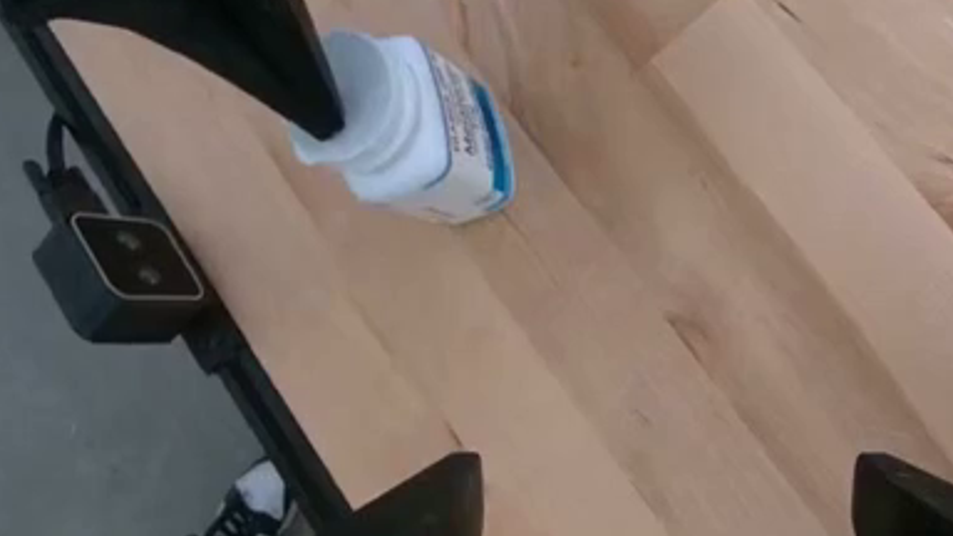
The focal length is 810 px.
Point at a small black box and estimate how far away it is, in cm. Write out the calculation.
Pixel: (115, 266)
Opposite edges: (85, 214), (157, 341)
Size in the image = sqrt((157 - 85)^2 + (341 - 214)^2) = 146 px
True size: about 5.6 cm
Depth = focal length * true size / size in the image = 810 * 5.6 / 146 = 31.1 cm
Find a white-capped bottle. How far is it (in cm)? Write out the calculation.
Pixel: (418, 152)
Opposite edges: (385, 206), (441, 55)
Size in the image = sqrt((441 - 385)^2 + (206 - 55)^2) = 161 px
True size: about 5.2 cm
Depth = focal length * true size / size in the image = 810 * 5.2 / 161 = 26.2 cm
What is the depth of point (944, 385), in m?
0.263
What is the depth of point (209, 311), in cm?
34.7
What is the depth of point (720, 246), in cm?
28.4
